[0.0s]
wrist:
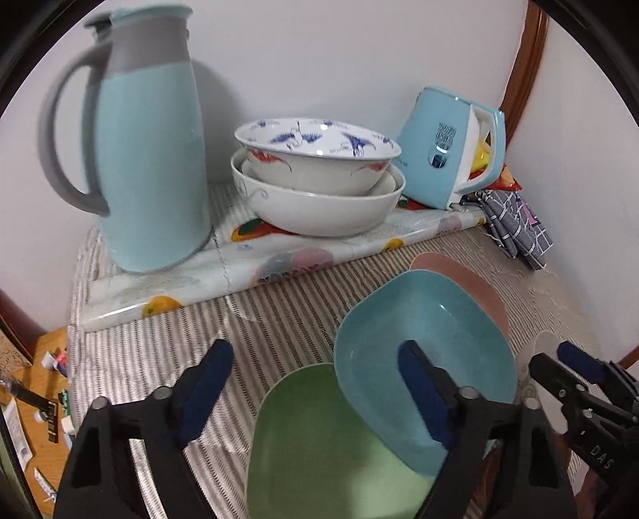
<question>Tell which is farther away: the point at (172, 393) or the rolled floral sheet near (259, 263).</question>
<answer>rolled floral sheet near (259, 263)</answer>
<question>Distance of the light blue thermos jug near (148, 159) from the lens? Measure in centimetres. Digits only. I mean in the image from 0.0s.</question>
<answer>13.3</answer>
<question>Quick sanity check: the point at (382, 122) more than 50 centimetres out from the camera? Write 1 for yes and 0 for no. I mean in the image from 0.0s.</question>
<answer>0</answer>
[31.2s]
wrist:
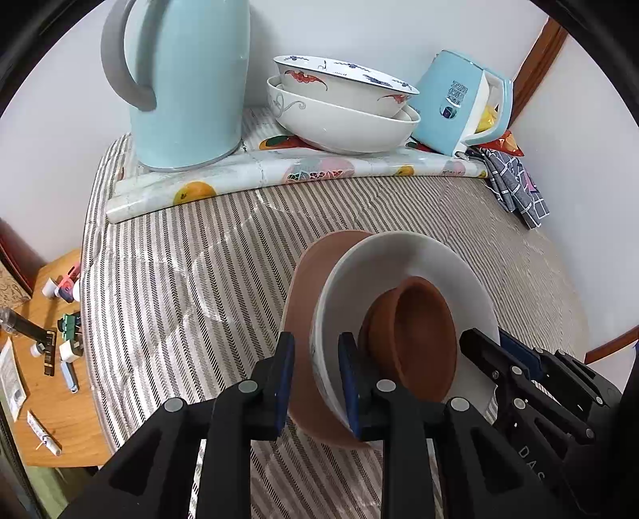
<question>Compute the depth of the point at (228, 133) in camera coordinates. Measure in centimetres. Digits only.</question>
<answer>20.8</answer>
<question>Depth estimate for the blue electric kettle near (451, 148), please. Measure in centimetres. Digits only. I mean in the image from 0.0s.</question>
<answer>29.2</answer>
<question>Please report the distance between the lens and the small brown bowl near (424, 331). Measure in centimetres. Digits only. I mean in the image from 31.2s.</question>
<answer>13.4</answer>
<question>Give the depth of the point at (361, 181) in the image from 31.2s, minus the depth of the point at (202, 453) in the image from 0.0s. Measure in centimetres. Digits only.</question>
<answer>13.9</answer>
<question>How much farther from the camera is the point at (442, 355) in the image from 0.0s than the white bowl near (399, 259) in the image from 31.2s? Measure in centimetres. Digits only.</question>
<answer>3.3</answer>
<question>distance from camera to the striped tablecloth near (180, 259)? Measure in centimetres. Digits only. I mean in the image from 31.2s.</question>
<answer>16.8</answer>
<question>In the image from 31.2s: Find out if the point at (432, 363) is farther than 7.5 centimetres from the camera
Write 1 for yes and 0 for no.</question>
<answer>1</answer>
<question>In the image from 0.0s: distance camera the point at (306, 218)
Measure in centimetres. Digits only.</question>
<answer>20.8</answer>
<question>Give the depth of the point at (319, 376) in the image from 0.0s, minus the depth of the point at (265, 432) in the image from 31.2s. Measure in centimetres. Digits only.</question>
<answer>9.0</answer>
